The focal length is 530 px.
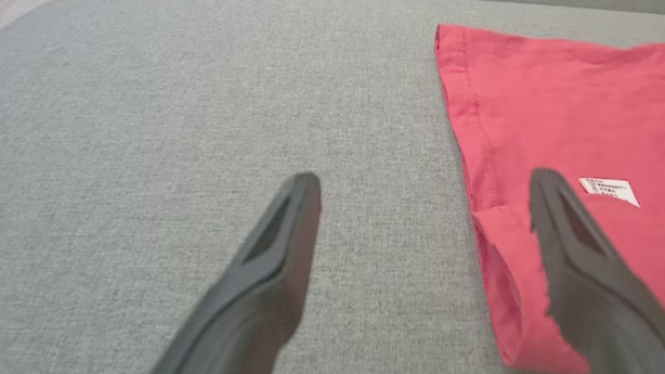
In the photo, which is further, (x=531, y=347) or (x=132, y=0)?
(x=132, y=0)

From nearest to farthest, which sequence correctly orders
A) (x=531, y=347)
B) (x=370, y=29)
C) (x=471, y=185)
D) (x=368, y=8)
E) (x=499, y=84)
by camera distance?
(x=531, y=347)
(x=471, y=185)
(x=499, y=84)
(x=370, y=29)
(x=368, y=8)

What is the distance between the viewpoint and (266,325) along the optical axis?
3.23 inches

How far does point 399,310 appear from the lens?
20.3cm

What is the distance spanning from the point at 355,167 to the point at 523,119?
0.10 metres

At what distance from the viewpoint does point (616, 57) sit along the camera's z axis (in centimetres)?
31.6

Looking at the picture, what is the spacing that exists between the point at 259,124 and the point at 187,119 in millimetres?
38

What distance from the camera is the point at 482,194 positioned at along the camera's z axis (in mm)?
230

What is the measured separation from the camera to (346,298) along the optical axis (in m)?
0.21

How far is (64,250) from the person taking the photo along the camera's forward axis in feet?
0.76

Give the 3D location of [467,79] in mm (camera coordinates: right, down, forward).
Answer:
(80, -64, 306)

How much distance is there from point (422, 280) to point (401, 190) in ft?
0.16

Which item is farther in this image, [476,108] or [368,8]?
[368,8]

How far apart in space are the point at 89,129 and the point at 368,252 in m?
0.17

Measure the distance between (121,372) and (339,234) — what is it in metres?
0.09

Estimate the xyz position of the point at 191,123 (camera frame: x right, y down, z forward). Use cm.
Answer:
(-7.3, -3.4, 29.1)

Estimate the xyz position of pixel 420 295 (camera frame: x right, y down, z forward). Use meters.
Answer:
(0.034, 0.042, 0.207)

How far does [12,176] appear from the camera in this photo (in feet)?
0.88

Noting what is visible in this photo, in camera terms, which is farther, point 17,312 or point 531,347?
point 17,312

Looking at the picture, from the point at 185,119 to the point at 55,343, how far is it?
0.418ft

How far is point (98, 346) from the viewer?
202 millimetres

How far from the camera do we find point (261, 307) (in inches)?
3.19

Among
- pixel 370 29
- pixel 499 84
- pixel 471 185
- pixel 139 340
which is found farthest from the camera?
pixel 370 29
